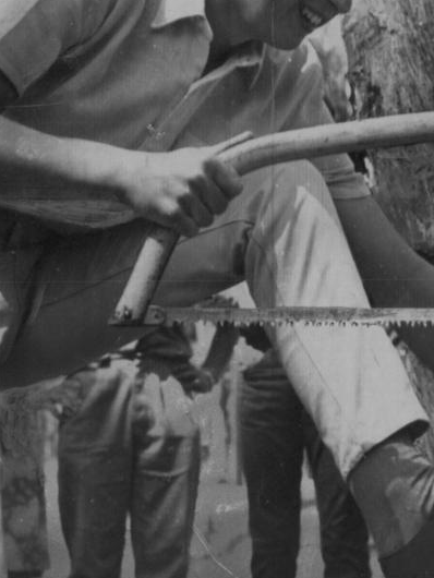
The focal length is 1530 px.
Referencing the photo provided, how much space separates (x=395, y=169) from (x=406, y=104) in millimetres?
190

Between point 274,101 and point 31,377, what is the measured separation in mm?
1024

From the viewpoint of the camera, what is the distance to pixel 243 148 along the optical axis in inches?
159

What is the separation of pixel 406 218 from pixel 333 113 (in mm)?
368

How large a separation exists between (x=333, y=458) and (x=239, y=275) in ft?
1.85

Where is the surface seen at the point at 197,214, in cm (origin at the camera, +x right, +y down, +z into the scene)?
(-5, -20, 405)

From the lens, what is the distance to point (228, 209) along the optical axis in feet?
13.7

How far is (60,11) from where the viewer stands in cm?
404

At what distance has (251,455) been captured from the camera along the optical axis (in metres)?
4.24

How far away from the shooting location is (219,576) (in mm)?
4222

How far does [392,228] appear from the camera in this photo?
14.2 feet

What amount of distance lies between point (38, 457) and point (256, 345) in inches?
26.6

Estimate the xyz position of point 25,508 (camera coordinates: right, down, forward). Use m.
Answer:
(-0.52, 0.60, 4.21)

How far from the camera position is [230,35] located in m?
4.26

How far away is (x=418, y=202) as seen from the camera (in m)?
4.39

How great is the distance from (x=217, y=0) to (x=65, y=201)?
0.70 metres

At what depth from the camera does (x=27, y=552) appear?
4.20 meters

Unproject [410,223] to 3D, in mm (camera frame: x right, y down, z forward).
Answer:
(557, -190, 4375)
